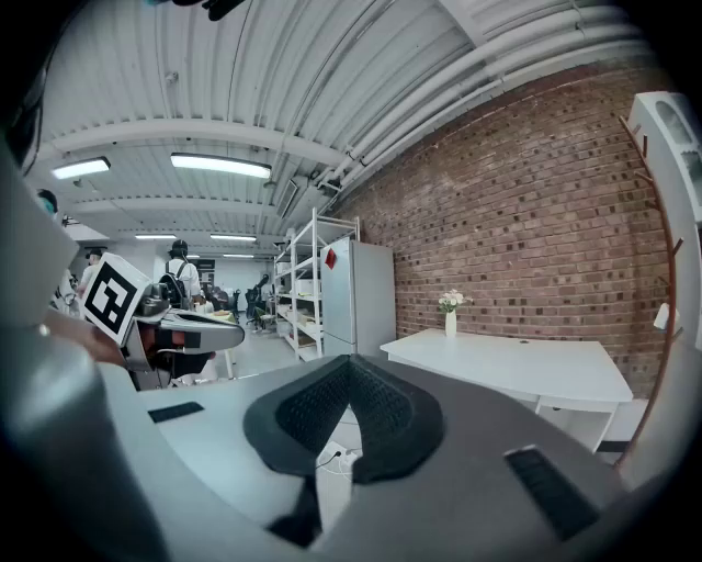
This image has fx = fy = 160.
When you look at this photo, can you tell me which of the two, the spot at pixel 224,277 or the spot at pixel 217,215, is positioned farther away from the camera that took it?
the spot at pixel 224,277
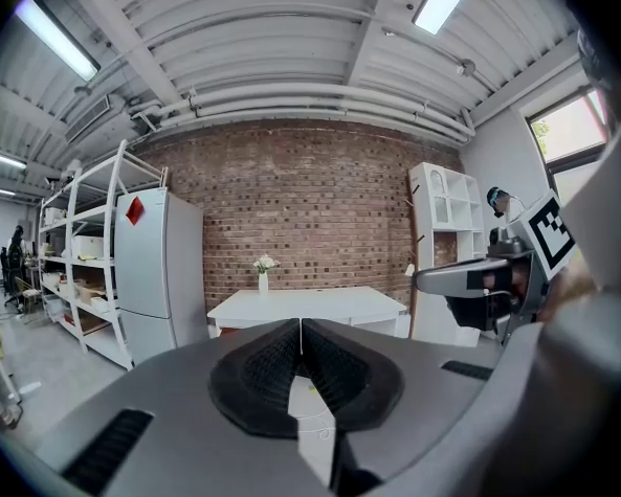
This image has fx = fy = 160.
When you look at this photo, can you tell me which of the two, the spot at pixel 186,279 or the spot at pixel 281,207, is positioned farther away from the camera that took it?
the spot at pixel 281,207
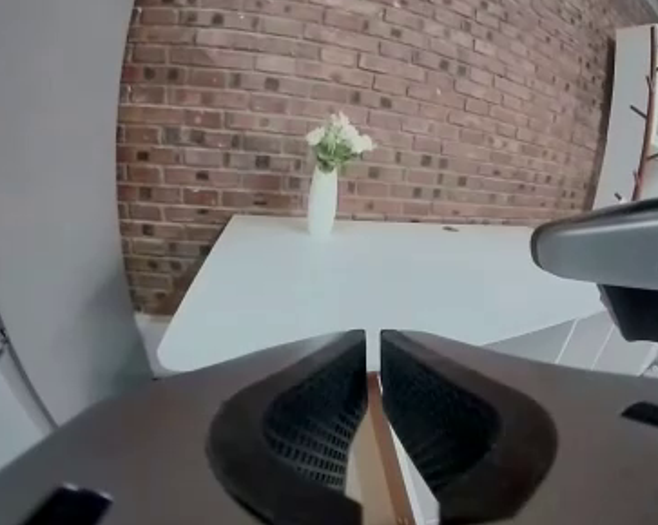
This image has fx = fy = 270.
When you look at this photo, can you tell me which of the two, the spot at pixel 522,207 or the spot at pixel 403,297, is positioned farther away from the camera that took it?
the spot at pixel 522,207
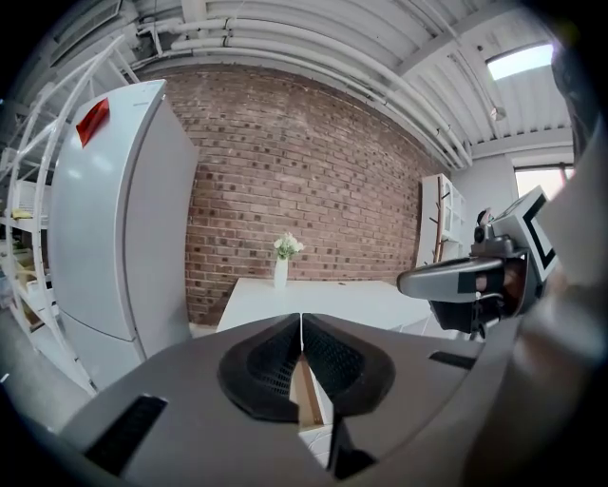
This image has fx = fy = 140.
When you look at this photo, can you tell me which of the two, the spot at pixel 434,278 or the spot at pixel 212,162, is positioned farther away from the camera that took it?
the spot at pixel 212,162
